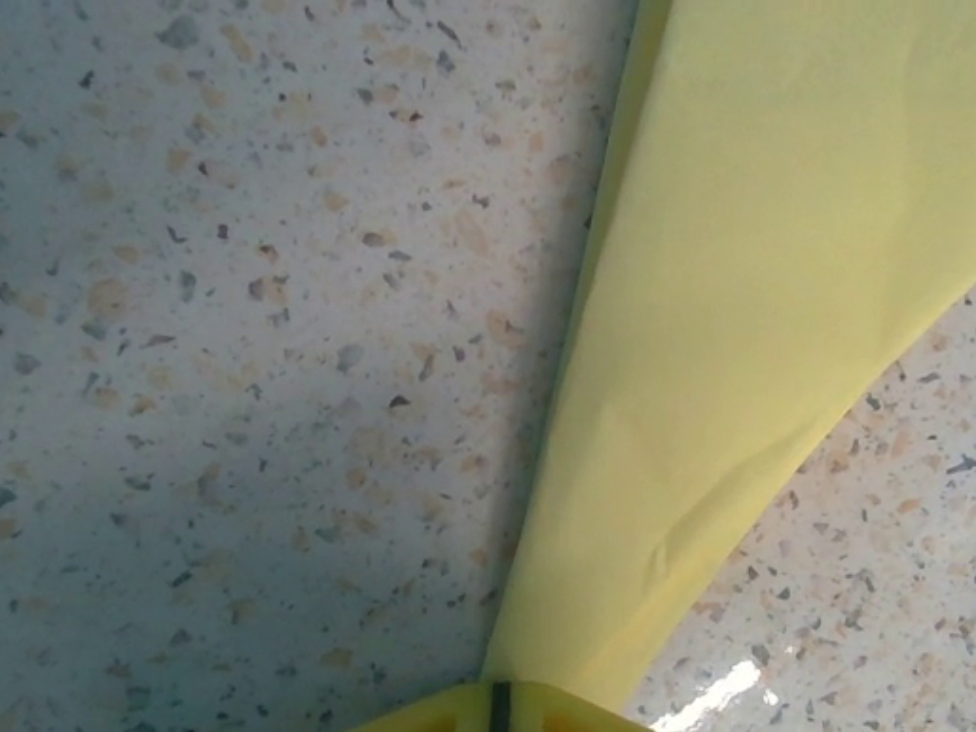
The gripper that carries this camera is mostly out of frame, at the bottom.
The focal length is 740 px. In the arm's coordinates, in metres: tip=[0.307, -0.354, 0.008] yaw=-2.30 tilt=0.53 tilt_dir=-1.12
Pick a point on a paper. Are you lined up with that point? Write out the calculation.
Paper: at (821, 165)
Where the gripper would land: (494, 721)
Error right in the image ≈ 0.045 m
Error up in the image ≈ 0.075 m
Image right, in the arm's axes = (cos(yaw), sin(yaw)) = (cos(-2.30), sin(-2.30)) = (-0.666, -0.746)
Image up, in the arm's axes = (-sin(yaw), cos(yaw)) = (0.746, -0.666)
Move = error right × image right + error up × image up = 0.045 × (-0.666, -0.746) + 0.075 × (0.746, -0.666) = (0.026, -0.084) m
Goal = tip + move = (0.307, -0.354) + (0.026, -0.084) = (0.333, -0.438) m
Length of the move = √(0.026² + (-0.084)²) = 0.088 m
Lined up (within 0.02 m)? 0.088 ≥ 0.02, so no
